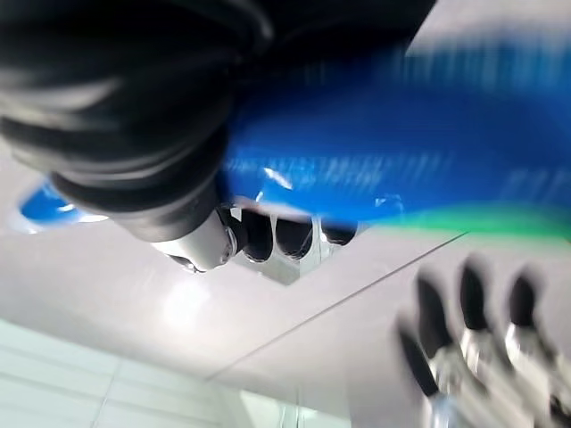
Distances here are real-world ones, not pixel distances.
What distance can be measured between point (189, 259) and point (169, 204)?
0.145 ft

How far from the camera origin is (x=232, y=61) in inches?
2.39

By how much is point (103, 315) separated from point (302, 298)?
0.786 metres

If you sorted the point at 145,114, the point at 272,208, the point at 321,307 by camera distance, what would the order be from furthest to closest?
the point at 321,307
the point at 272,208
the point at 145,114

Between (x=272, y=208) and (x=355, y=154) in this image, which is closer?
(x=355, y=154)

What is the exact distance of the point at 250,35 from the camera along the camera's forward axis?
5.8cm

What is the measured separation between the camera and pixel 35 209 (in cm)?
21.7

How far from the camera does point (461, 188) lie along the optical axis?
0.063m

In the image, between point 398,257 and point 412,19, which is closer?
point 412,19

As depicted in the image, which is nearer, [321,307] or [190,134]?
[190,134]

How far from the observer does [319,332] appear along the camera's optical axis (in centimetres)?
104.2

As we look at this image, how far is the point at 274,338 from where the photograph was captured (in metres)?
1.094

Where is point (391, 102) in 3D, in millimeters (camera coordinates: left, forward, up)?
(-27, 62, 28)

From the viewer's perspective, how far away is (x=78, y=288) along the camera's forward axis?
1.009 m

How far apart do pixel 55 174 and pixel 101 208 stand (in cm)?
1.2

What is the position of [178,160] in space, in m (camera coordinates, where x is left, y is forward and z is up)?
(0.021, 0.064, 0.015)

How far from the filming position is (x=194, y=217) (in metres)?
0.084

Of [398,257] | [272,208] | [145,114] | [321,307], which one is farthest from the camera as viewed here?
[321,307]

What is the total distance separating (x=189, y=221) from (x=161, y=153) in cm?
2.7

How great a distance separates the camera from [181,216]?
7.8 cm

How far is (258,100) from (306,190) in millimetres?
26

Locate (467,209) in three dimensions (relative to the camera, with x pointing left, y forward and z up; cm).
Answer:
(-4.6, 6.6, 0.4)

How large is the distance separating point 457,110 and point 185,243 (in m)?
0.082
